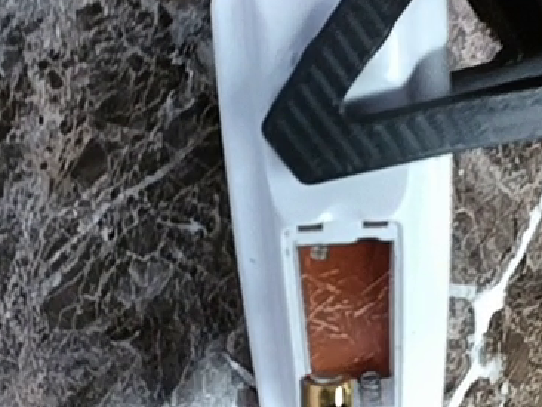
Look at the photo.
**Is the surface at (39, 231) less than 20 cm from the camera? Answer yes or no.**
yes

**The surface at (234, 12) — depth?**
roughly 9.7 cm

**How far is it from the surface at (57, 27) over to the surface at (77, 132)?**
roughly 3.2 cm

